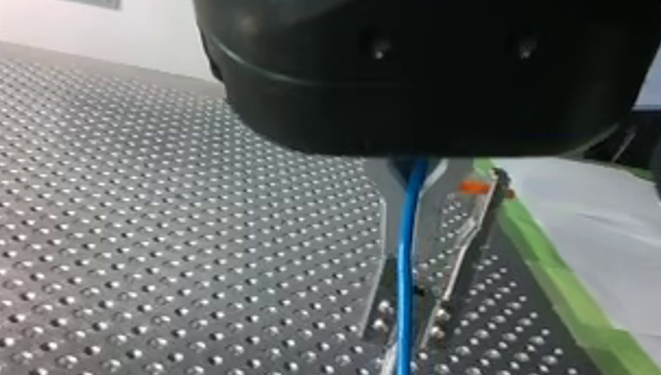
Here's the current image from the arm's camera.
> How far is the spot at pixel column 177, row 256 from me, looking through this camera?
17.1 in
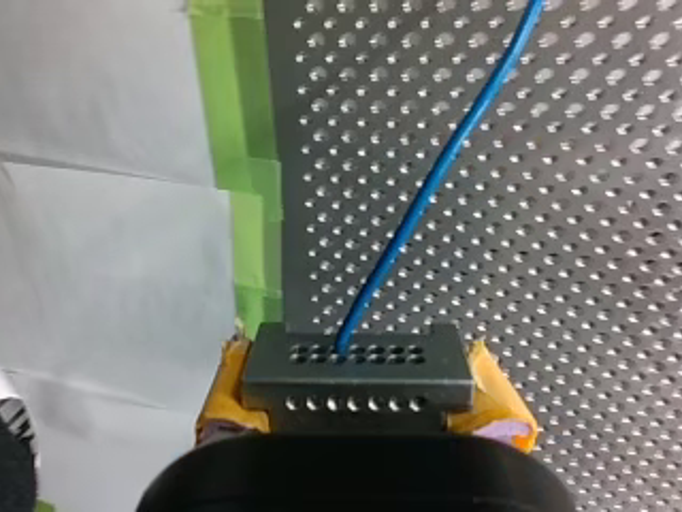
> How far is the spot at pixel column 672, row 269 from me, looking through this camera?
16.5 in
